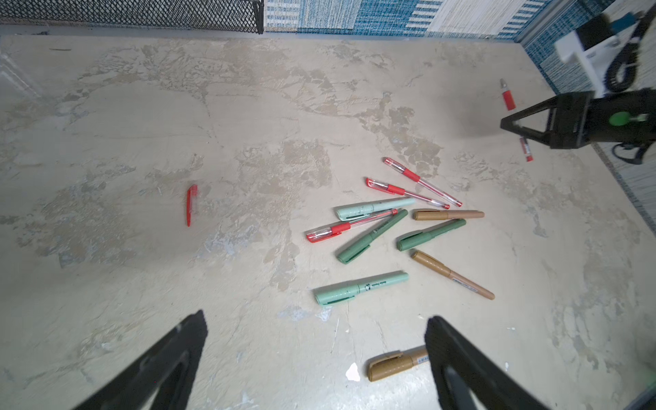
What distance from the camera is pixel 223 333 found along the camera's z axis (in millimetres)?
260

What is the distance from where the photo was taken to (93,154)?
0.296m

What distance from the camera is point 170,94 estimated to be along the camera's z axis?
0.351 meters

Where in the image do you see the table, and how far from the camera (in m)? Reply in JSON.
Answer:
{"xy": [106, 142], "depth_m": 0.305}

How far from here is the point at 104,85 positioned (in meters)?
0.333

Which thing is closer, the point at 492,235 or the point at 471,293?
the point at 471,293

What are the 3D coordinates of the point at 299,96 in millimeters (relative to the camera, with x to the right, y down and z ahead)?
(-28, -167, 405)

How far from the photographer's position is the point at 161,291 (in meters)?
0.261

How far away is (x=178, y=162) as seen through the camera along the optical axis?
0.317 metres

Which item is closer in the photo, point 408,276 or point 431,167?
point 408,276

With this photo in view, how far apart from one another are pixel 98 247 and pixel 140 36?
12.78 inches

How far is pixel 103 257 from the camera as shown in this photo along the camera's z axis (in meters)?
0.260

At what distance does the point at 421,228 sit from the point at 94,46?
22.54 inches

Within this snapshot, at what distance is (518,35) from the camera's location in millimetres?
666

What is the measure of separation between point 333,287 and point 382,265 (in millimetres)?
80

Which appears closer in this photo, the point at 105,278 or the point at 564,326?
the point at 105,278

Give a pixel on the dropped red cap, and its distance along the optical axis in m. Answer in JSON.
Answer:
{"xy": [193, 191], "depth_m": 0.305}

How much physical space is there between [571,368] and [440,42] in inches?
25.16

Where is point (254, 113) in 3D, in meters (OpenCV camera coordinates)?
(-0.098, -0.127, 0.372)
